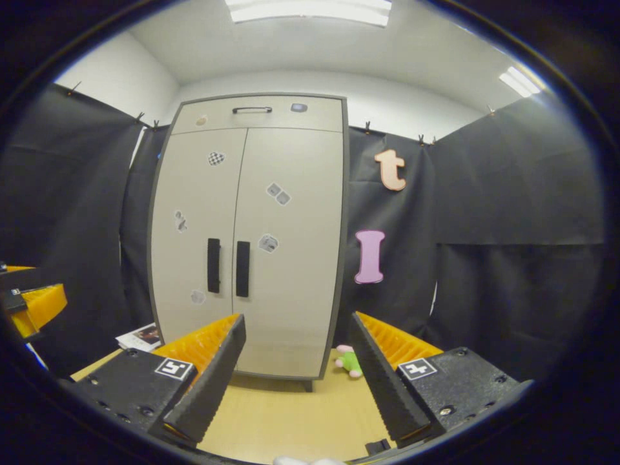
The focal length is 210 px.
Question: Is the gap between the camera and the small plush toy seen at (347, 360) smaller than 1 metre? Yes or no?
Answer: yes

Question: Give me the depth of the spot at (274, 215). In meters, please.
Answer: 0.478

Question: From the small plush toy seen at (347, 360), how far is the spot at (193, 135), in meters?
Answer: 1.064

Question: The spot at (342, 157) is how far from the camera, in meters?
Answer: 0.493

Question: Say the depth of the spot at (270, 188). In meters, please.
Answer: 0.480

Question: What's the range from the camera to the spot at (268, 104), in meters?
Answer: 0.501

